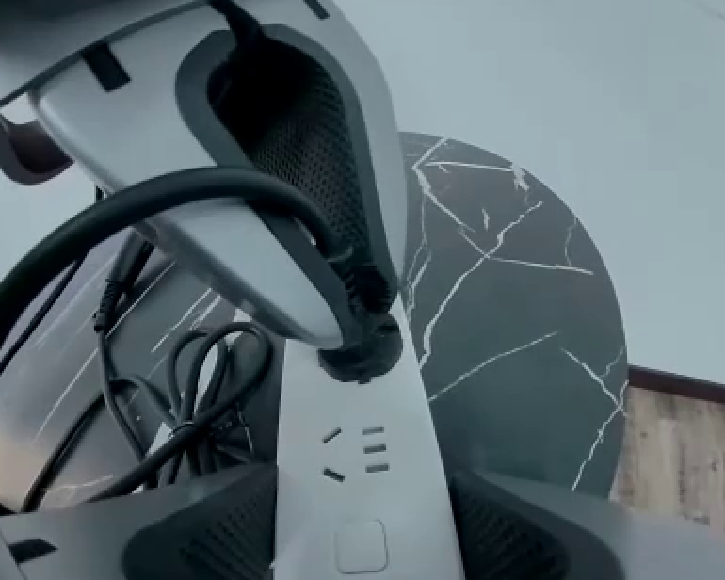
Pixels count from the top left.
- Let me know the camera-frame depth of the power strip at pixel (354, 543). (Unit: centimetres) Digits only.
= 6
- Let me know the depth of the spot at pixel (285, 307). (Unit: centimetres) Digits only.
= 6
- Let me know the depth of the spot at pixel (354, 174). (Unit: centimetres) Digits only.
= 8
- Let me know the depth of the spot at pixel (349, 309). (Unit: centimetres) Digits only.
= 8
